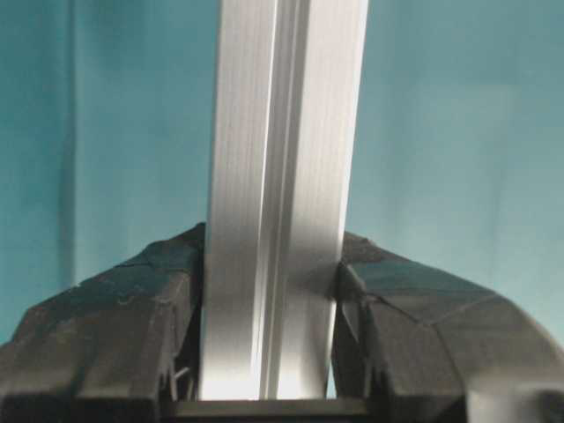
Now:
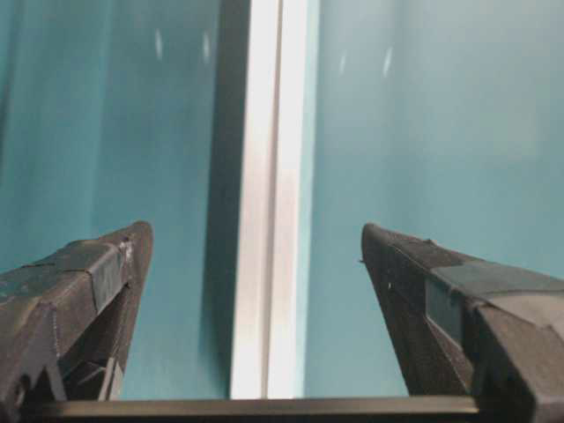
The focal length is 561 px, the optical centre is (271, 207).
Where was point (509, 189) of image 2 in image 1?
[485, 131]
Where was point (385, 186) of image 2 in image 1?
[385, 128]
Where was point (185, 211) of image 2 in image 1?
hidden
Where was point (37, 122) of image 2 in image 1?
[106, 75]
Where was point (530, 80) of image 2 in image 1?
[522, 34]
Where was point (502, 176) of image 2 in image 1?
[481, 121]
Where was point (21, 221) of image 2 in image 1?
[105, 156]
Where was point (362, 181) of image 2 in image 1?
[367, 123]
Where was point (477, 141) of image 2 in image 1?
[465, 90]
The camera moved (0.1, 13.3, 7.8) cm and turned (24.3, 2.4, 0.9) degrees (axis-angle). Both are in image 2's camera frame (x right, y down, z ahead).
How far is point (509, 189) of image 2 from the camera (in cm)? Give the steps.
In image 1: (485, 131)
Lens distortion: small
Corrected for the turn = (485, 131) rotated by (-24.3, -2.4, -0.9) degrees = (465, 370)
Parallax in y = 370 - 189 = 181 px
Pixels from centre = 370 - 207 = 163 px
Depth = (focal length × move down - pixels from centre × move ahead) / parallax = (561 × 13.3 - 163 × 7.8) / 181 = (7461.3 - 1271.4) / 181 = 6189.9 / 181 = 34.2 cm
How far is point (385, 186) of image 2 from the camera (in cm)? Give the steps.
In image 1: (385, 128)
Lens distortion: small
Corrected for the turn = (385, 128) rotated by (-24.3, -2.4, -0.9) degrees = (364, 369)
Parallax in y = 369 - 186 = 183 px
Pixels from centre = 369 - 207 = 162 px
Depth = (focal length × move down - pixels from centre × move ahead) / parallax = (561 × 13.3 - 162 × 7.8) / 183 = (7461.3 - 1263.6) / 183 = 6197.7 / 183 = 33.9 cm
